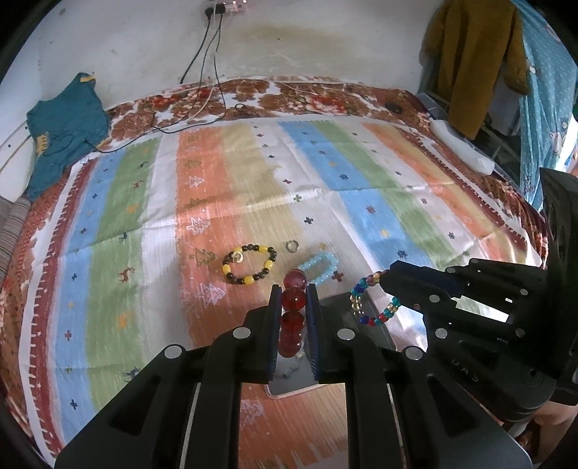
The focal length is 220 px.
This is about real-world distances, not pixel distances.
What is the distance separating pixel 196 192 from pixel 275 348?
0.411 meters

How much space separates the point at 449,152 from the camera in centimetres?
78.1

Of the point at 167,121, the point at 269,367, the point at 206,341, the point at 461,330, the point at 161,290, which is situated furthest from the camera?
the point at 167,121

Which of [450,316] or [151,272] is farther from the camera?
[151,272]

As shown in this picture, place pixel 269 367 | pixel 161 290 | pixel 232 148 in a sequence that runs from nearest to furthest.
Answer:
pixel 269 367, pixel 161 290, pixel 232 148

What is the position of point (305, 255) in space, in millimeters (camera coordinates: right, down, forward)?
(21, 28, 353)

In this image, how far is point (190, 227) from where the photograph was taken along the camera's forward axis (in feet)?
1.164

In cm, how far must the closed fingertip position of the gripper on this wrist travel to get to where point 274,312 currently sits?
4.1

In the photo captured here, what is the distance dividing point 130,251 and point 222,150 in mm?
337

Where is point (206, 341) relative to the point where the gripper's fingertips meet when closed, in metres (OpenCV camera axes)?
(-0.106, 0.093, 0.106)

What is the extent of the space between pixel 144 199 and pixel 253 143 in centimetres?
31.3

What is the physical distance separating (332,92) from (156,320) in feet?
3.443

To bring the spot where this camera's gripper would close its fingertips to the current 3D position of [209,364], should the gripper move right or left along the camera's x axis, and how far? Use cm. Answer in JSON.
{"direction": "left", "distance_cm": 2.6}

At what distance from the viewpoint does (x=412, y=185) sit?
1.751 ft

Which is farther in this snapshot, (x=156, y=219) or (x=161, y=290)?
(x=156, y=219)

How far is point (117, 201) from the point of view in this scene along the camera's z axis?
0.370 m

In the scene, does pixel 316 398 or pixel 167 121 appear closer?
pixel 316 398

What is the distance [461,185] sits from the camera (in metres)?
0.607

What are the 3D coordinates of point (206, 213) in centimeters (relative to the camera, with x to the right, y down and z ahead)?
(-15.6, -4.5, 38.0)

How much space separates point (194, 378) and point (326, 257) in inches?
12.02

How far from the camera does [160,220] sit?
35.1 cm

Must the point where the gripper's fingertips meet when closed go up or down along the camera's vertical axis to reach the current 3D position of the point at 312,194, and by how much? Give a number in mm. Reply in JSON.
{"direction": "up", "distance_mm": 120}

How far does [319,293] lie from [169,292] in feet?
0.712

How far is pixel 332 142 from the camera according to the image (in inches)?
24.18

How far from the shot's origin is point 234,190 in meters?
0.427

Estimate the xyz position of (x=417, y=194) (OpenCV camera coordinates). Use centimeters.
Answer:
(32.4, -11.2, 50.7)

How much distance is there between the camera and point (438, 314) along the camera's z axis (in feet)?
0.327
